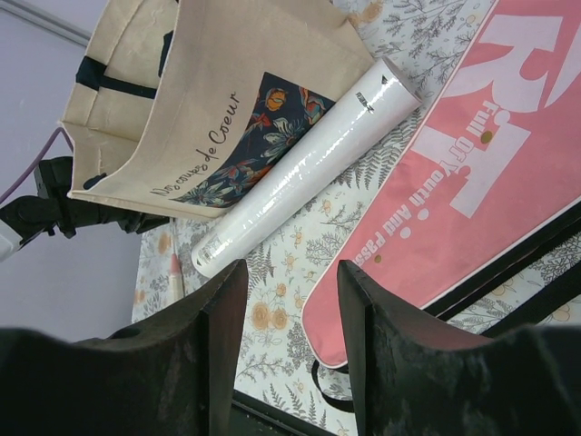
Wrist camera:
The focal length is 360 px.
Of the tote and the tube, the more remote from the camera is the tube.
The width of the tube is 6 centimeters.
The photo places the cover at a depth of 31 centimeters.
